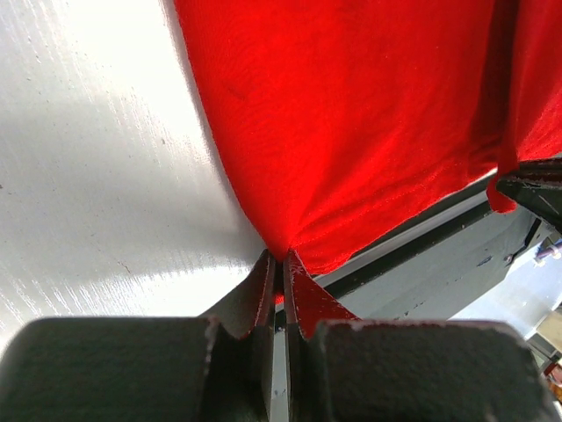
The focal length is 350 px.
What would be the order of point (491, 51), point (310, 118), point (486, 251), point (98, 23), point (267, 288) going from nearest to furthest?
point (98, 23)
point (267, 288)
point (310, 118)
point (491, 51)
point (486, 251)

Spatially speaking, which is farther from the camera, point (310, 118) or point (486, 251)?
point (486, 251)

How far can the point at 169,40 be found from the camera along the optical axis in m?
0.086

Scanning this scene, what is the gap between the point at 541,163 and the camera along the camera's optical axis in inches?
6.37

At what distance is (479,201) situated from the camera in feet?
0.825

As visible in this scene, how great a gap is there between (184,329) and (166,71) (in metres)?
0.077

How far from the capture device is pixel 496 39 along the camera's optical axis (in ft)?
0.493

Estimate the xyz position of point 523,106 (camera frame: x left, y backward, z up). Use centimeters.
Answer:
(-12.8, -17.4, 5.7)

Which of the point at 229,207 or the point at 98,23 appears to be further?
the point at 229,207

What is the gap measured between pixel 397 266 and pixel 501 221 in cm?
12.1

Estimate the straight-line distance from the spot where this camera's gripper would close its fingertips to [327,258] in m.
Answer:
0.029

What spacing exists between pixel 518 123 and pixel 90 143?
0.647ft

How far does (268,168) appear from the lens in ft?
0.392

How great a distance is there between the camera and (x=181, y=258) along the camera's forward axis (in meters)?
0.127

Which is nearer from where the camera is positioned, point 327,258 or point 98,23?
point 98,23

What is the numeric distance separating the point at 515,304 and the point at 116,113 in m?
0.583

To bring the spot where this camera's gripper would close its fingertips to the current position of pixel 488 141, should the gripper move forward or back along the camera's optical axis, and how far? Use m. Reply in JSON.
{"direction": "forward", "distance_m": 0.032}

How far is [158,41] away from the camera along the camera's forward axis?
3.35 inches

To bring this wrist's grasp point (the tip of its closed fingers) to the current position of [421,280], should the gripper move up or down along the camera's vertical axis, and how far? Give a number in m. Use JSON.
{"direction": "down", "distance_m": 0.029}

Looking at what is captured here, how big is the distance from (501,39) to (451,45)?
34mm

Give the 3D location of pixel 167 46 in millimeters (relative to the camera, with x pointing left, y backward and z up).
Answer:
(27, -87, 43)

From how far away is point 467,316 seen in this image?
1.256ft

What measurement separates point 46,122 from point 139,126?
21 millimetres

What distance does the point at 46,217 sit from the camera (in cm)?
9.4

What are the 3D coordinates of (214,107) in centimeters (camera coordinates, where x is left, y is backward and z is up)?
(1.8, -10.0, 3.2)

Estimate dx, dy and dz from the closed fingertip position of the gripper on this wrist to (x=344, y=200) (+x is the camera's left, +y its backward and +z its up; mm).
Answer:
(-32, -3, 24)

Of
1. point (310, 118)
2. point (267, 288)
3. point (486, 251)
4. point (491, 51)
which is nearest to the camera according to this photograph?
point (267, 288)
